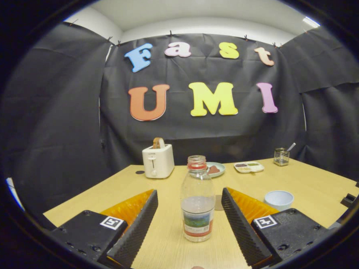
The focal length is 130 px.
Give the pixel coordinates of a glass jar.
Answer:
(281, 156)

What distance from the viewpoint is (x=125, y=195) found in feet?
1.306

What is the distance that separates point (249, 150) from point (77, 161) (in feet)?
3.920

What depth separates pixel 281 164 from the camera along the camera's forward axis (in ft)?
1.885

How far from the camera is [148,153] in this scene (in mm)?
585

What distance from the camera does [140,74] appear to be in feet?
3.043

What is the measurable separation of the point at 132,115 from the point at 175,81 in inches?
16.60

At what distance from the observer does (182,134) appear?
87.1cm

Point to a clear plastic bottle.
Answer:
(197, 200)

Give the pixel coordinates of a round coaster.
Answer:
(219, 202)

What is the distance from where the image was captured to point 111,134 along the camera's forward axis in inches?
36.02

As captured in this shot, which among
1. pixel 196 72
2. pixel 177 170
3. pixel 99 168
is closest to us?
pixel 177 170

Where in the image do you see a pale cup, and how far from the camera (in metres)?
(279,200), 0.190 metres

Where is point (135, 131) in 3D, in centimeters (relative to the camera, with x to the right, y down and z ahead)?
(-31.1, -3.0, 89.2)

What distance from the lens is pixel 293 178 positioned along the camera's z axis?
1.269 feet

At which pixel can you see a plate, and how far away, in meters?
(215, 169), 0.619 meters

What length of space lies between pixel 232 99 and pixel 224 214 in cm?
84.9

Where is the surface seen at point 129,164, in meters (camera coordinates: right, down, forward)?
(-0.378, 0.258, 0.926)

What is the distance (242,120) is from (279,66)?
84.2cm

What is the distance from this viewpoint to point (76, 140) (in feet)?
2.203

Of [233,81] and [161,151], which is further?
[233,81]

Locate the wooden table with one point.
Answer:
(314, 184)
